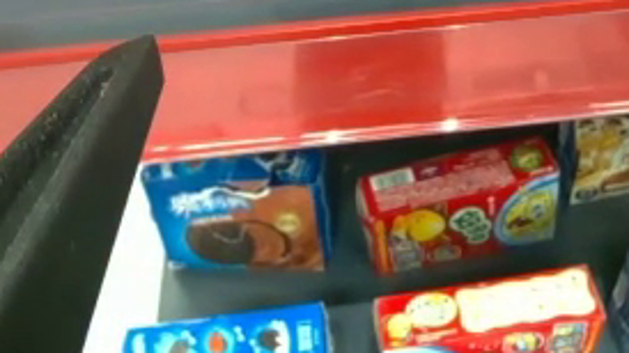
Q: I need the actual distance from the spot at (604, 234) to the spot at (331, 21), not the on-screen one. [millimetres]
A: 465 millimetres
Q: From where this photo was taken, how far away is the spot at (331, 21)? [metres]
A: 0.251 metres
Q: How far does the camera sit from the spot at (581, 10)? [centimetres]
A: 24.2 centimetres
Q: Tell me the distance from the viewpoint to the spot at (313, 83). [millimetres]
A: 258 millimetres
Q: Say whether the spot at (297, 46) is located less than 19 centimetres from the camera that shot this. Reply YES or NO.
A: NO
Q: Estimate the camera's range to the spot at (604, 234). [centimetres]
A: 63.3 centimetres
